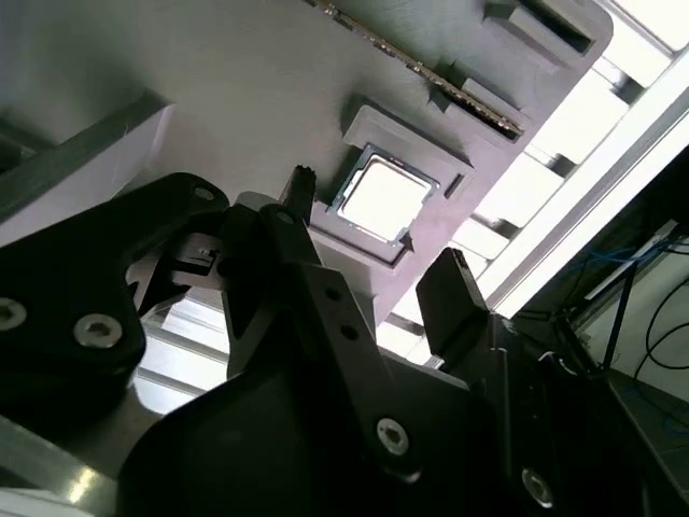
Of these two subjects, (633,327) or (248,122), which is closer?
(248,122)

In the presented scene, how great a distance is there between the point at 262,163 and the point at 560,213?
0.151 metres

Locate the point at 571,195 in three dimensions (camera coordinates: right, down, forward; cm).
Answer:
(11.4, -3.0, 21.1)

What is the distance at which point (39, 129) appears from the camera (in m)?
0.184

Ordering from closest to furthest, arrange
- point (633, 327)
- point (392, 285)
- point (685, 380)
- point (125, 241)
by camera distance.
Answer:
1. point (125, 241)
2. point (392, 285)
3. point (633, 327)
4. point (685, 380)

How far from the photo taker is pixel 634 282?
1.137 m

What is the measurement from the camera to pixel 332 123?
0.601ft

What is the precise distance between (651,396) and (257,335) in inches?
71.61

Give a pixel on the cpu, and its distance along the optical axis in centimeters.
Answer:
(387, 198), 18.8 centimeters

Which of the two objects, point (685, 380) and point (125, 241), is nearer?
point (125, 241)

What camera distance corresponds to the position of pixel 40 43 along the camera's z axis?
166mm

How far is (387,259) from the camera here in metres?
0.210

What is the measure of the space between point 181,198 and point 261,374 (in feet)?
0.163

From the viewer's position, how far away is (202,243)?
10.4 cm

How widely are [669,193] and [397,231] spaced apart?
105.9 centimetres

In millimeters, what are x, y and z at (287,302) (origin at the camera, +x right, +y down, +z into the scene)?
(-12, 10, 90)

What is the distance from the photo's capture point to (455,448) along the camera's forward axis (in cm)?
7.3

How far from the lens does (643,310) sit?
3.915ft
